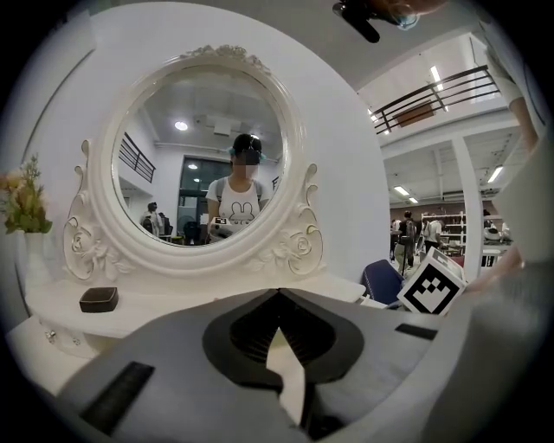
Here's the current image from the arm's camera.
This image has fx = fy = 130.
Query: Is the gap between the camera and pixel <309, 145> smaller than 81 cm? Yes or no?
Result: yes
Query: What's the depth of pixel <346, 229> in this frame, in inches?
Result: approximately 17.9 in
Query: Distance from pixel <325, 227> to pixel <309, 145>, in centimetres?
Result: approximately 27.1 cm
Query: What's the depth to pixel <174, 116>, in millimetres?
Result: approximately 237 mm
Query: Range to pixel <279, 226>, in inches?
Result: approximately 11.6 in
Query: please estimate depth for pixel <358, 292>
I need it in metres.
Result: approximately 0.242 m
